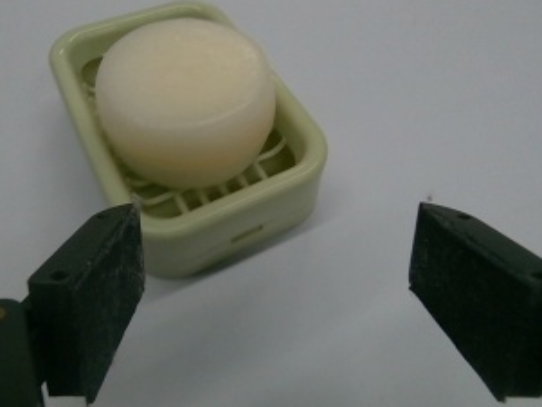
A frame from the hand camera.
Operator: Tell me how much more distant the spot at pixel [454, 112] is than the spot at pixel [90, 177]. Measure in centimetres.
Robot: about 4.5 centimeters
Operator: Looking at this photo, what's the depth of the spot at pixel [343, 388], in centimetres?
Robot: about 13.6 centimeters
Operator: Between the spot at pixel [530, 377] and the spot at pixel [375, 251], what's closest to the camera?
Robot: the spot at pixel [530, 377]
